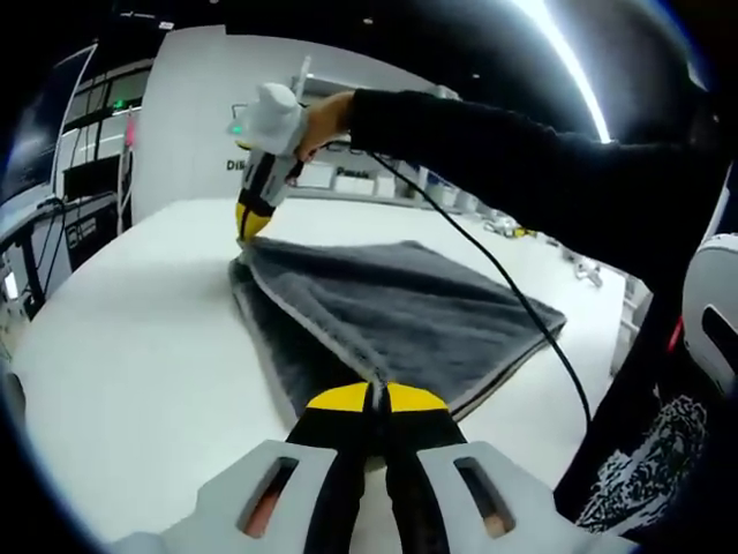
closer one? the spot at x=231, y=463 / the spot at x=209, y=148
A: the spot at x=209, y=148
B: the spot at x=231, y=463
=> B
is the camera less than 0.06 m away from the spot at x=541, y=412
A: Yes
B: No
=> B
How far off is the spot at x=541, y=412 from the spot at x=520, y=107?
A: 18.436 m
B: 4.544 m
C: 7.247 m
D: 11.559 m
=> B
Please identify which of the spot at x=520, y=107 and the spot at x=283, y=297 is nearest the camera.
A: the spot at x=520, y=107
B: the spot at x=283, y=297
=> B
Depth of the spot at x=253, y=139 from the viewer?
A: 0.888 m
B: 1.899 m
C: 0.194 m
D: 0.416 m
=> C
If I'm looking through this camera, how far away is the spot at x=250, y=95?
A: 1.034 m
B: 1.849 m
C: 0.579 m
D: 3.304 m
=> B
